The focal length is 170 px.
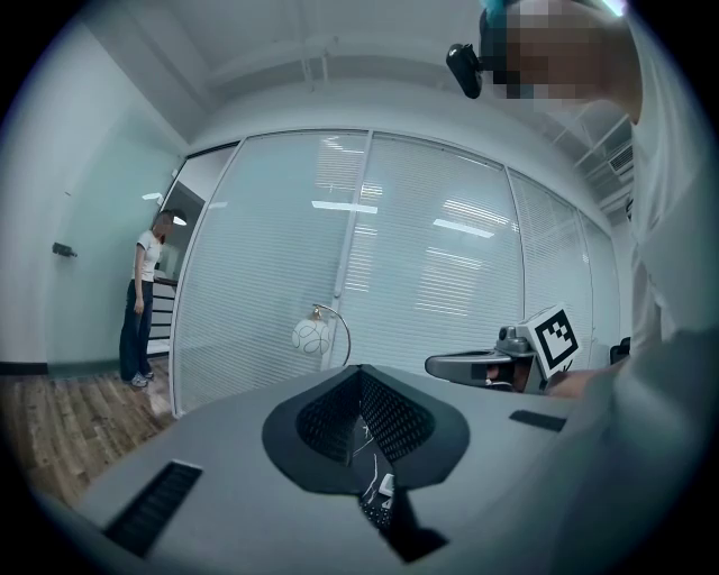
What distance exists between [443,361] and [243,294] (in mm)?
992

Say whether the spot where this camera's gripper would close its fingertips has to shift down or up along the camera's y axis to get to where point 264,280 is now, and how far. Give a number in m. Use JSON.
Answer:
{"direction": "up", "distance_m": 0.084}

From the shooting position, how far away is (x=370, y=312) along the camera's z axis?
81.4cm

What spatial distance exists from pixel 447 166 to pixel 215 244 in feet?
5.38

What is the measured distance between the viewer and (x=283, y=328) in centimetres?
80.9

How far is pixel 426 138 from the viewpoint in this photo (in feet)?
3.14

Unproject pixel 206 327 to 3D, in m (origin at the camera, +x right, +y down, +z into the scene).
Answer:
(-0.927, 0.255, 0.818)

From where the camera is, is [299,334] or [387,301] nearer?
[299,334]

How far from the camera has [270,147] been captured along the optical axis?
3.295 feet

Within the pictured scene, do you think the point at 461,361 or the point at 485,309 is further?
the point at 485,309

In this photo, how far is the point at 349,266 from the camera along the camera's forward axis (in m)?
0.85

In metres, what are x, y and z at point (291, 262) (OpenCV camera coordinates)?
(-0.351, -0.125, 0.859)

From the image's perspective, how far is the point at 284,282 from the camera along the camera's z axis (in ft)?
2.77

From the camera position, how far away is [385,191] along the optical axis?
0.92 meters

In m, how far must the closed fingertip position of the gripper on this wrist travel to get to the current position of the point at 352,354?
0.73

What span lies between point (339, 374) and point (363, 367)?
0.64 inches

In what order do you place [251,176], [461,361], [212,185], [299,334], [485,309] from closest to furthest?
[461,361]
[299,334]
[485,309]
[251,176]
[212,185]

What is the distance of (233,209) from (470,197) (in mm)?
1559

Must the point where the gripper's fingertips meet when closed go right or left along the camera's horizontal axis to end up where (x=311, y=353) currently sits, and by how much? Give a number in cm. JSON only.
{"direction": "left", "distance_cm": 15.2}

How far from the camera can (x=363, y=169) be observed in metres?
0.93

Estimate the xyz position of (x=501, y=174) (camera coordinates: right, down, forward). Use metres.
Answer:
(1.118, -0.869, 0.942)

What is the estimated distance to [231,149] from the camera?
43.63 inches

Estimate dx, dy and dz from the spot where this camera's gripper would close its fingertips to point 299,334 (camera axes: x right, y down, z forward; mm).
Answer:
(-190, 97, 390)

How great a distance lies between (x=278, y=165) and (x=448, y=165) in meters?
1.18

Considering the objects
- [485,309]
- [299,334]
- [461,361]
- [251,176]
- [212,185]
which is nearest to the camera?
[461,361]

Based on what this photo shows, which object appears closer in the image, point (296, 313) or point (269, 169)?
point (296, 313)

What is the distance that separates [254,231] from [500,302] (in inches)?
58.76
